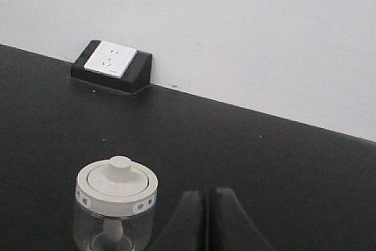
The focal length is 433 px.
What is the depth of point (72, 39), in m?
1.009
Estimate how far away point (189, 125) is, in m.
0.792
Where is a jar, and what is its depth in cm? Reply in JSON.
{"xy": [115, 211], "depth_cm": 40.7}
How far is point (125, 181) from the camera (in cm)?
43.1
